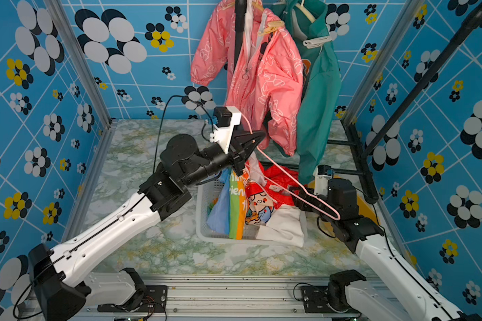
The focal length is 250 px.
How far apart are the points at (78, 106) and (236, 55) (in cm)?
69.2
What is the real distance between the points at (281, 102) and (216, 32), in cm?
34.9
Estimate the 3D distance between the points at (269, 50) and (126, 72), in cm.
65.9
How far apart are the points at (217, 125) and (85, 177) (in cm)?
84.5
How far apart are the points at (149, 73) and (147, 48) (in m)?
0.12
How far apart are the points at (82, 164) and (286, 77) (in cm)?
88.8
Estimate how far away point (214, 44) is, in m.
0.88
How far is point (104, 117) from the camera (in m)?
1.22
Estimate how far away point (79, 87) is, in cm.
103.3
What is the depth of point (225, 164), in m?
0.56
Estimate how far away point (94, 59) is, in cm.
101.6
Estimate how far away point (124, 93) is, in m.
1.15
